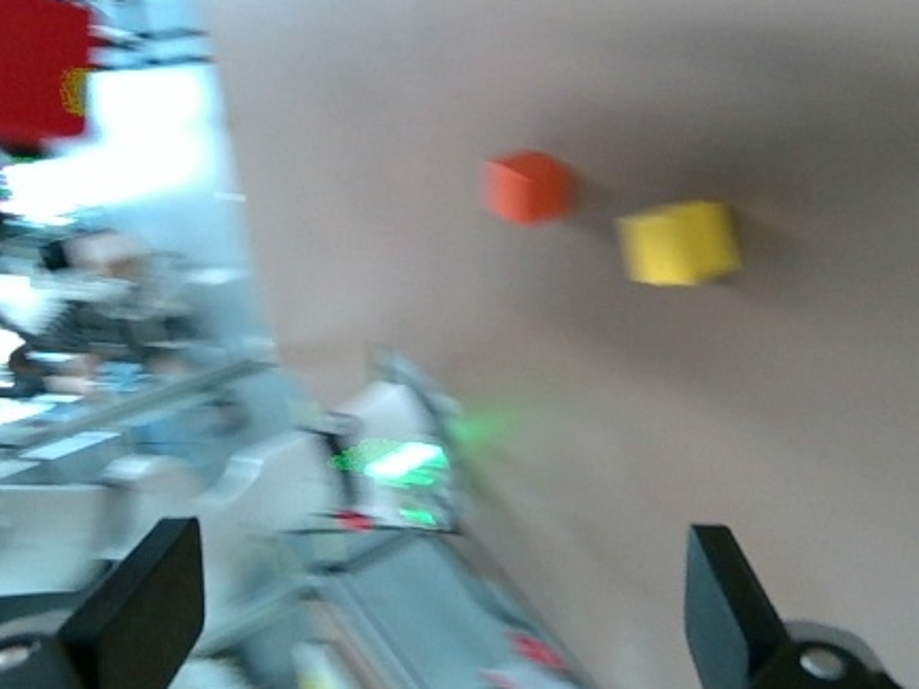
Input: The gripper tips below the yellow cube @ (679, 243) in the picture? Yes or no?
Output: Yes.
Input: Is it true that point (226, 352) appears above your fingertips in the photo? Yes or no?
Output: Yes.
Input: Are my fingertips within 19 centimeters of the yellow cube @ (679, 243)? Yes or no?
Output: No.
